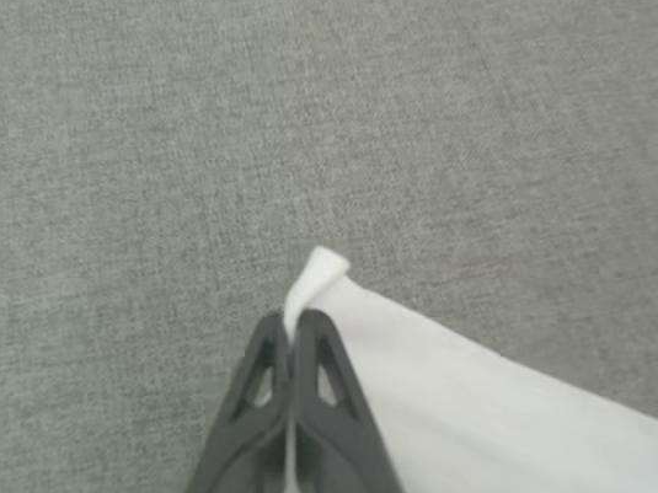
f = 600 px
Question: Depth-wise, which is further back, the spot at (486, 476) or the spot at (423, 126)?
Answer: spot at (423, 126)

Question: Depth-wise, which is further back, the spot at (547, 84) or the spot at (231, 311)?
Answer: spot at (547, 84)

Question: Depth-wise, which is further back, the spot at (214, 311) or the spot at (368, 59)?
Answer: spot at (368, 59)

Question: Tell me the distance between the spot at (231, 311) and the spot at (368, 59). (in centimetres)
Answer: 7.7

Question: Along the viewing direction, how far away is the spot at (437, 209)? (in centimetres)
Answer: 14.0

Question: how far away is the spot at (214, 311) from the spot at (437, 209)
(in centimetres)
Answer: 5.5

